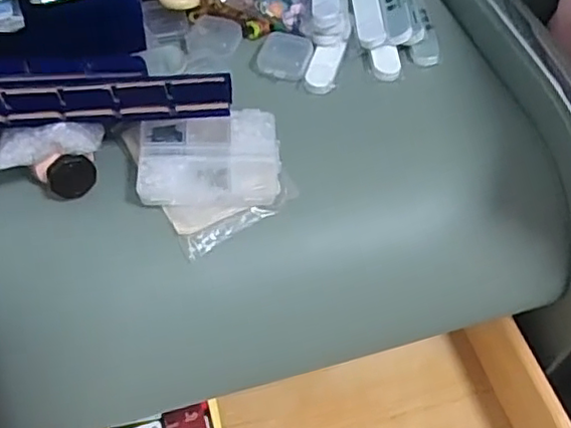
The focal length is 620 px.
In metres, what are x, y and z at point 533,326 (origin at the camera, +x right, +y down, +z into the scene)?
(0.186, 0.084, 0.463)

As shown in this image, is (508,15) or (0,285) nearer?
(0,285)

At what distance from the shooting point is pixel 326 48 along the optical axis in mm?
445

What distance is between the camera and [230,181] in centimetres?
35.8

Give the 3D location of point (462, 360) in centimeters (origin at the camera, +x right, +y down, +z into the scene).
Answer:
(14.8, 12.2, 51.7)

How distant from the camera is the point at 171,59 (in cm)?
39.7

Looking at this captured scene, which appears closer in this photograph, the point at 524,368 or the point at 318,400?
the point at 524,368

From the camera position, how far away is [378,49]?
448 millimetres

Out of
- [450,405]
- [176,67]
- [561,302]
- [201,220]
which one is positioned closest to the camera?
[201,220]

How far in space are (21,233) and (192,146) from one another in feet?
0.38

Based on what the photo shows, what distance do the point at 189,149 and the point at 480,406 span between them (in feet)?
1.02

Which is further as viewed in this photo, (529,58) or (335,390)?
(335,390)

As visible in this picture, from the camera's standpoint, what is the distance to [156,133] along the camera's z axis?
0.39m

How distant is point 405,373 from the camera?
0.51 meters

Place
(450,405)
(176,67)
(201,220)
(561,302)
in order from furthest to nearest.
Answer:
(450,405) > (561,302) > (176,67) > (201,220)

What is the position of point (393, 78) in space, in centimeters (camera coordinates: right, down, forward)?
(7.6, -9.5, 43.8)

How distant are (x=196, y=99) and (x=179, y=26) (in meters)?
0.12

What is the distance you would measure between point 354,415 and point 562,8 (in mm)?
349

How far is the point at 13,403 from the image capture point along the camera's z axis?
0.36m

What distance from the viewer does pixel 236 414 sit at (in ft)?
1.58

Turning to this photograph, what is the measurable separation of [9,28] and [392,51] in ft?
0.82

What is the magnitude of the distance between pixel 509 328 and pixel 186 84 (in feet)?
0.97

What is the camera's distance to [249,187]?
362 millimetres
